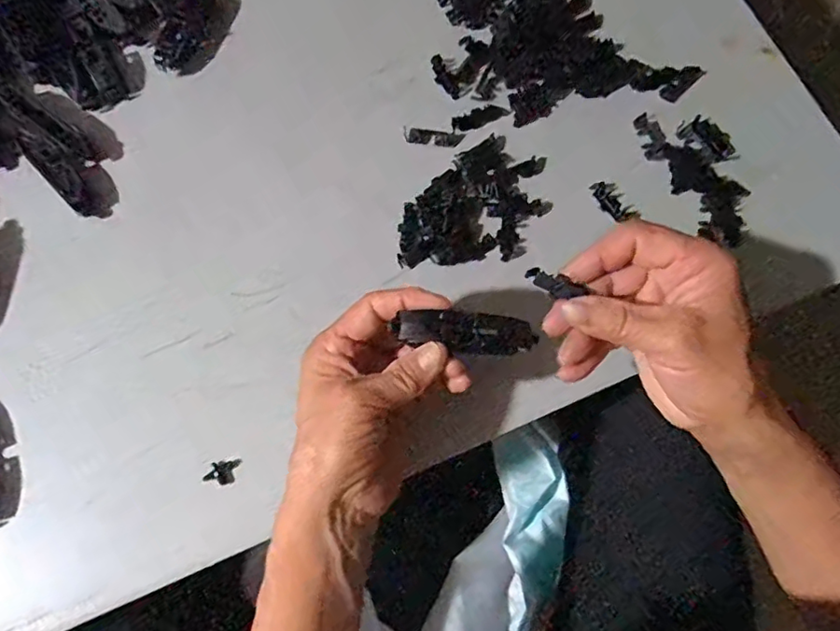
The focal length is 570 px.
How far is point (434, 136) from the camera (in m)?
0.397
